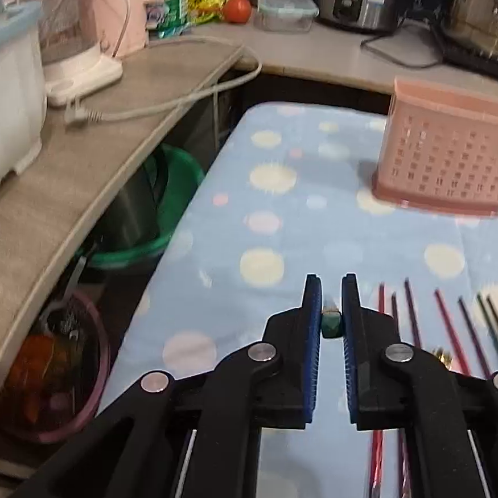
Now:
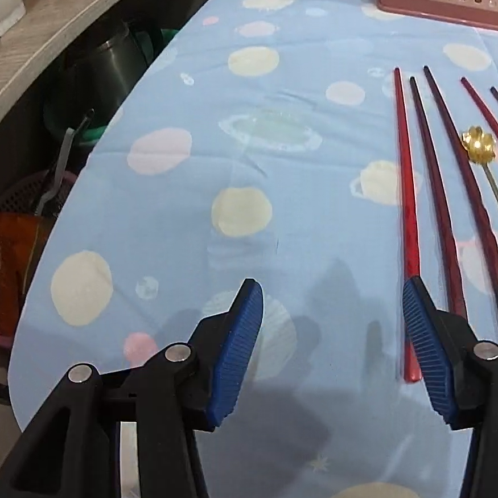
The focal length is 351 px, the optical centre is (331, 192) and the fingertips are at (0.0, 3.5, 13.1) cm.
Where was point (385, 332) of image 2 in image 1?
out of view
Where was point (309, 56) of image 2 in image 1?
[308, 265]
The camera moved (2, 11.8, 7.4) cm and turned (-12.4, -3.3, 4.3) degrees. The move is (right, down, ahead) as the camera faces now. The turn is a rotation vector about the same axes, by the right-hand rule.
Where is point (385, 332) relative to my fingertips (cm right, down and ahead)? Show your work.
Same point in image 1: out of view, so can't triangulate
Depth ≈ 15.8 cm
Right of the camera ≈ 2.6 cm
Down from the camera ≈ 6.7 cm
Offset = (right, down, depth) − fingertips = (2.6, 6.7, 15.8) − (0.0, 3.5, 13.1) = (2.6, 3.2, 2.7) cm
Would closing now pinch that exact spot? no
